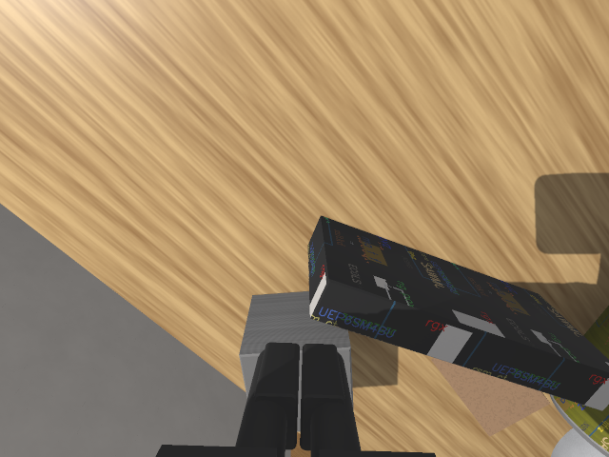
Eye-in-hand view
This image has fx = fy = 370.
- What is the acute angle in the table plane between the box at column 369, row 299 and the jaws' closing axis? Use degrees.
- 19°
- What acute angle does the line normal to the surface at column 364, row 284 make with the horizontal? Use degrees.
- 0°
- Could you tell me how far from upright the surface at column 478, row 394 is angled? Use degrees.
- 62°
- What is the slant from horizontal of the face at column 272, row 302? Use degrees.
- 90°
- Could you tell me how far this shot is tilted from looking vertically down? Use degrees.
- 23°
